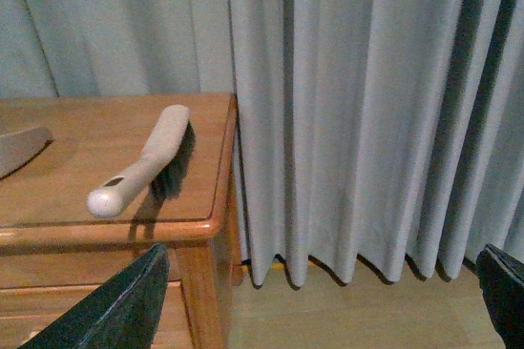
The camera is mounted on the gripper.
- is the dark-bristled brush near 141,170 on the gripper's right side
- No
- How much more forward travel do the fingers need to be level with the dark-bristled brush near 141,170 (centimetres)? Roughly is fine.
- Approx. 24 centimeters
